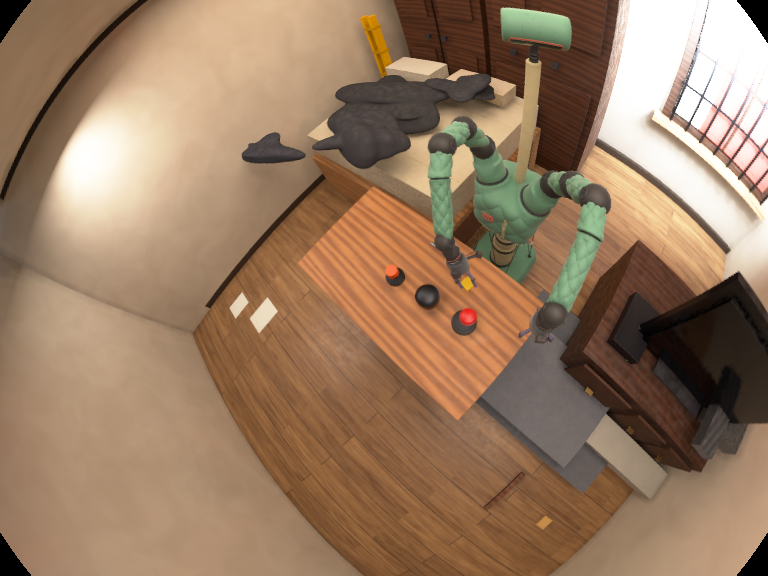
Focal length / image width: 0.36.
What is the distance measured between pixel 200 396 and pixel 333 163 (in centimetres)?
253.5

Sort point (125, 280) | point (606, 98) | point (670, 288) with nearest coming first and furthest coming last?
1. point (670, 288)
2. point (606, 98)
3. point (125, 280)

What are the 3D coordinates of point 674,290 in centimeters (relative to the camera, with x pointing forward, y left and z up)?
(98.9, -176.0, -1.5)

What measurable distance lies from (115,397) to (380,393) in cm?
206.8

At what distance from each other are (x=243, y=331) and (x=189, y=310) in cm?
79.4

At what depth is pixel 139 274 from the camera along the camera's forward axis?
186.4 cm

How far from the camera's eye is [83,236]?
123.1cm

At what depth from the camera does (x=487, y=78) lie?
1468 mm

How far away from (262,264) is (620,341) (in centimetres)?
308.4

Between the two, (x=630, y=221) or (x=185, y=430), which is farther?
(x=630, y=221)

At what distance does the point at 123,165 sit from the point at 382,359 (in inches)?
102.14

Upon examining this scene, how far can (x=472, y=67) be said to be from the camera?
1770 millimetres

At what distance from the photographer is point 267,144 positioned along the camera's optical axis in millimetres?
1785

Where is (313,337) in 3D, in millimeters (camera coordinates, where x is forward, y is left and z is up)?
(2284, 607, -426)

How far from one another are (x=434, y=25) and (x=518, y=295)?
93.60 inches

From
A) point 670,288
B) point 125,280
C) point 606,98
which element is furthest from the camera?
point 125,280

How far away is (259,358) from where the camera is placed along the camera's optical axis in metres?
2.367

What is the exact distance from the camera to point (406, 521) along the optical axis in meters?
1.549

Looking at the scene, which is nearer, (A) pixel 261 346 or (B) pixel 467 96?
(B) pixel 467 96

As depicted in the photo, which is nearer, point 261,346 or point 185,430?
point 185,430

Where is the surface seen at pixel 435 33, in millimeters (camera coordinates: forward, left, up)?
(1671, -460, 2272)

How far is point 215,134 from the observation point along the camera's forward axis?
5.670 feet

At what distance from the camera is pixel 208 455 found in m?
1.579
